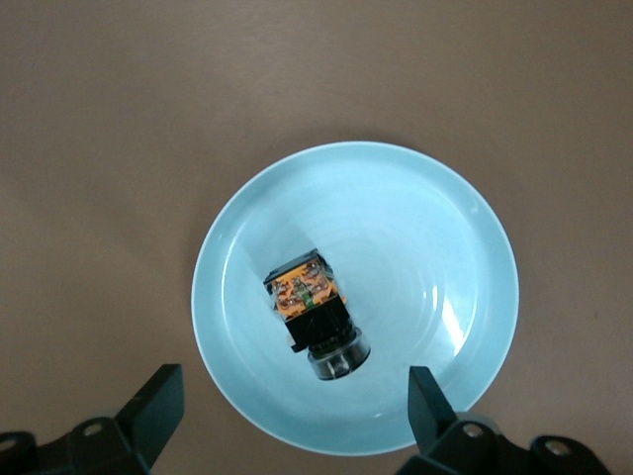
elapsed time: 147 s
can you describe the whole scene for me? a light blue round plate sits on a plain brownish surface, with a small black and orange part that looks like a switch or push button lying on it. two dark gripper fingers reach in from the bottom of the view.
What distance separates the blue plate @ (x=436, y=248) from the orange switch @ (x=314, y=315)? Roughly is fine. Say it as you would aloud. Eight centimetres.
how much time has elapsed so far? 147 seconds
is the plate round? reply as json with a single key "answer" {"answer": "yes"}
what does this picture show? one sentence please a small black and orange electrical-looking part lies on a light blue plate, with a gripper's dark fingers at the bottom edge.
